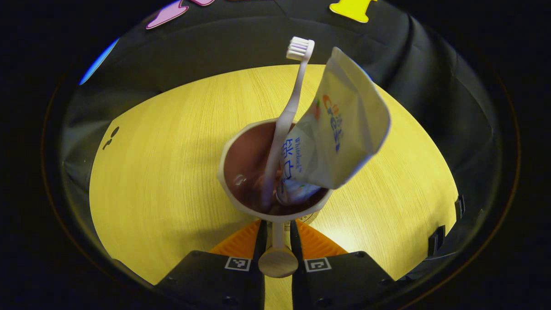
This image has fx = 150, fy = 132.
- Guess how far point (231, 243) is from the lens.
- About 8.6 cm from the camera.
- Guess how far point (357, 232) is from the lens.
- About 14.8 cm from the camera.
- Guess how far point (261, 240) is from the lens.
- About 9.5 cm from the camera.
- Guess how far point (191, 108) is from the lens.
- About 29.7 cm from the camera.
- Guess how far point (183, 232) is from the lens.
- About 15.2 cm from the camera.
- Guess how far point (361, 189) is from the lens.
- About 18.3 cm from the camera.
